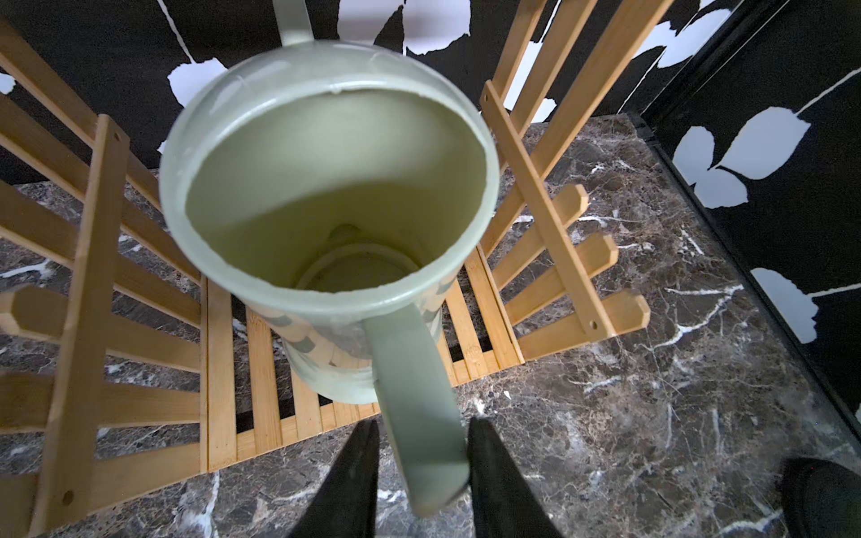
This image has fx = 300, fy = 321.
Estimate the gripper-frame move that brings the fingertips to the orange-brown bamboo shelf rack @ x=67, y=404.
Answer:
16.0 centimeters to the left / 2.7 centimeters down / 3.1 centimeters forward.
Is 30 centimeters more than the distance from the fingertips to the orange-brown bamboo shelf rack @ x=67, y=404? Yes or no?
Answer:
Yes.
